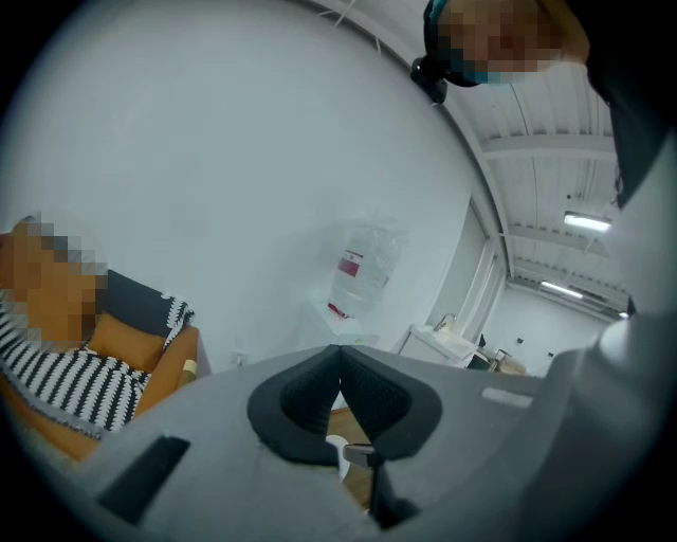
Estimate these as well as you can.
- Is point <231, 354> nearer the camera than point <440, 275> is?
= yes
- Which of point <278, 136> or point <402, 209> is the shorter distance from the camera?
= point <278, 136>
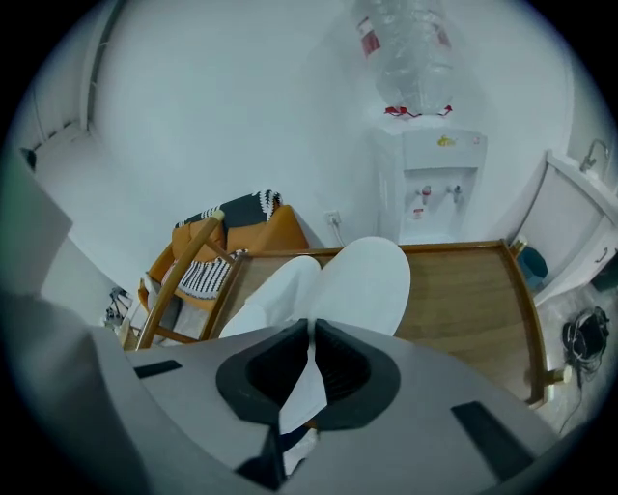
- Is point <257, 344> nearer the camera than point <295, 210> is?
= yes
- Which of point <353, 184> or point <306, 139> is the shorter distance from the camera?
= point <306, 139>
